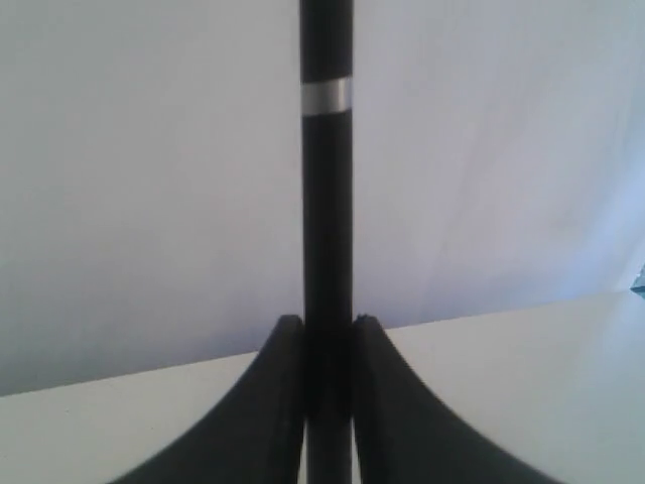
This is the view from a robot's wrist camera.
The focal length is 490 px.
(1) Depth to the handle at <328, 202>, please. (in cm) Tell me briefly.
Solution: Relative to the camera, the handle at <328, 202> sits at a depth of 9.3 cm.
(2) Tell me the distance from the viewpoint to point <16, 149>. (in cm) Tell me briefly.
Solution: Point <16, 149> has a depth from the camera of 36.4 cm.
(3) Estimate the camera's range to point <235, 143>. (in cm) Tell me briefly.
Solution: In this image, the depth of point <235, 143> is roughly 42.7 cm.
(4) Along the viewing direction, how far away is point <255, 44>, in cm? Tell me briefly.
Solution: The camera sees point <255, 44> at a depth of 39.1 cm.
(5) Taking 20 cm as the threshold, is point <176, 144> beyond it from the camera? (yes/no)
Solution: Yes
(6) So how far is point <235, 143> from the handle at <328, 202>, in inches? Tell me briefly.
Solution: Measured point to point, point <235, 143> and the handle at <328, 202> are 13.7 in apart.
